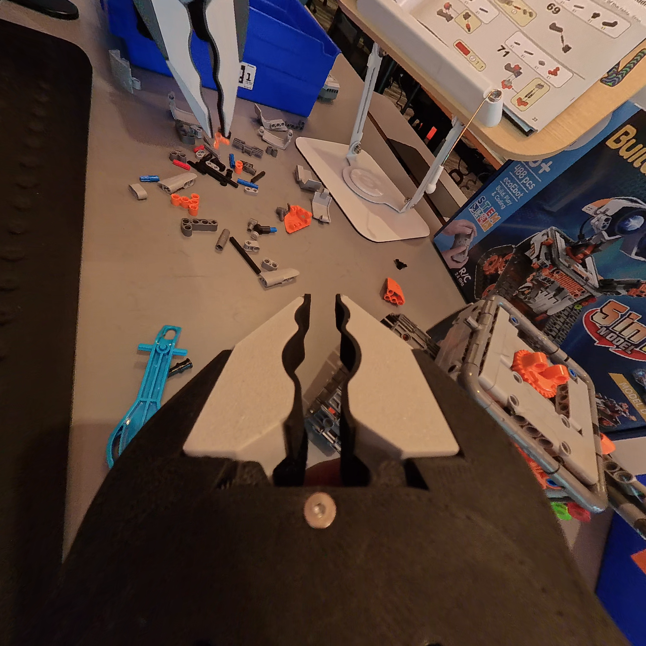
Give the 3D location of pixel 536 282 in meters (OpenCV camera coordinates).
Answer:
(0.246, -0.047, 0.312)

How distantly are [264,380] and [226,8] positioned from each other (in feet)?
1.07

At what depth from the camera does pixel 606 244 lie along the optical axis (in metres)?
0.26

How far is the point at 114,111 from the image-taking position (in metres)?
0.29

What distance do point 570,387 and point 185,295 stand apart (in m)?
0.27

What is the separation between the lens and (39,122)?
8.52 inches

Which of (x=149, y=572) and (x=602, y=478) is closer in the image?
(x=149, y=572)

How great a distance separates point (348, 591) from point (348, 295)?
266mm

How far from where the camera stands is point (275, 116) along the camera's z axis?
1.443 feet

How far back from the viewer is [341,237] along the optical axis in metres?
0.34

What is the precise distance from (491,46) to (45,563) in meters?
0.49

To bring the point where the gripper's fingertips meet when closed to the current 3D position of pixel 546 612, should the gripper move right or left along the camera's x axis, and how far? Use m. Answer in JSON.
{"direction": "right", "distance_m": 0.032}

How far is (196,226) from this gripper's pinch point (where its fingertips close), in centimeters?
16.9

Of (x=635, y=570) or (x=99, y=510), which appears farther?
(x=635, y=570)

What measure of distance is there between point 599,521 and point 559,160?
380 millimetres

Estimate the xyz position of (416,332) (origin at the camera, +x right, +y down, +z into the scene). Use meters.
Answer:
(0.064, 0.006, 0.186)

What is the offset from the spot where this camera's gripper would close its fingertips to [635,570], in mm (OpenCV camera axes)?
(258, 220, 71)

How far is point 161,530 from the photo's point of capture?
1.83 inches

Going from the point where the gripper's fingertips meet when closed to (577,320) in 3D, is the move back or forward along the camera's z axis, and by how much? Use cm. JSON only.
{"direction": "forward", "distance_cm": 12.7}

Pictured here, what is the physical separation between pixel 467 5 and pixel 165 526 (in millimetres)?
451

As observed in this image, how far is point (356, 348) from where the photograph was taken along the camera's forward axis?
0.10 meters

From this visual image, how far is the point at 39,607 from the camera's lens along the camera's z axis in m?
0.11

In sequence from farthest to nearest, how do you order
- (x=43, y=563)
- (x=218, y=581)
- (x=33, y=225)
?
(x=33, y=225)
(x=43, y=563)
(x=218, y=581)

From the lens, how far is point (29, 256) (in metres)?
0.17

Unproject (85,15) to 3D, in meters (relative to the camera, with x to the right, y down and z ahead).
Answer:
(-0.315, -0.407, 0.359)

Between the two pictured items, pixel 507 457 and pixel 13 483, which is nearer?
pixel 507 457

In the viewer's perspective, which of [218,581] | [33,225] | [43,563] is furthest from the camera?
[33,225]
